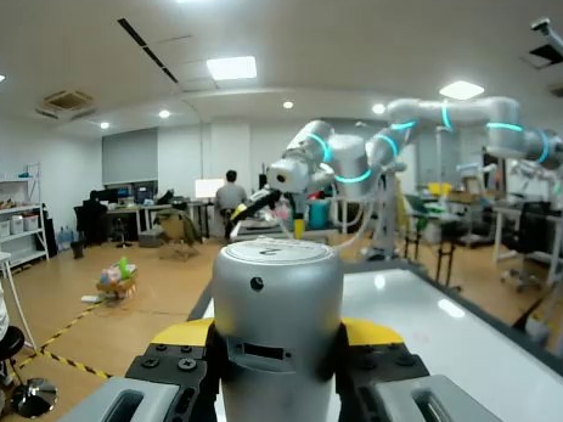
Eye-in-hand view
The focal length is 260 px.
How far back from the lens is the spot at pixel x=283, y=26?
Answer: 82 inches.
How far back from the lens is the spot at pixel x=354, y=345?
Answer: 3 inches.
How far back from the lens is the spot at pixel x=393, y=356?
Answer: 3 inches.
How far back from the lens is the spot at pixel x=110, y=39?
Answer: 67 inches.
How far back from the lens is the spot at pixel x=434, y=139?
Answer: 175 inches.
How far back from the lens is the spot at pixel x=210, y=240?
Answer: 194 inches.
